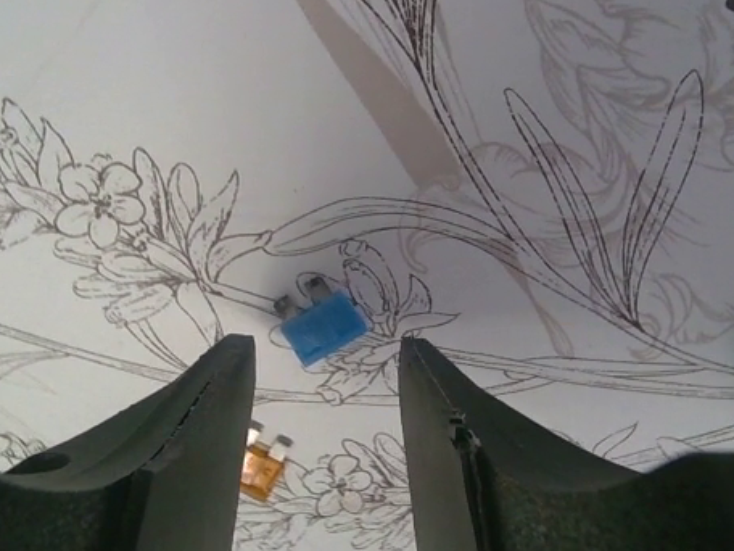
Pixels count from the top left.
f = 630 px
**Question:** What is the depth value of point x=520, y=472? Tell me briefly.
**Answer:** Maybe 2.8 in.

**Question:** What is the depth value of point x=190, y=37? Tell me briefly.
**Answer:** Maybe 5.3 in.

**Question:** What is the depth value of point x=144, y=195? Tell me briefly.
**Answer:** Maybe 5.8 in.

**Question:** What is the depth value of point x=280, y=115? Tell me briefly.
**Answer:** Maybe 5.6 in.

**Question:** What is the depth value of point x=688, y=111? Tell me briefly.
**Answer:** Maybe 5.8 in.

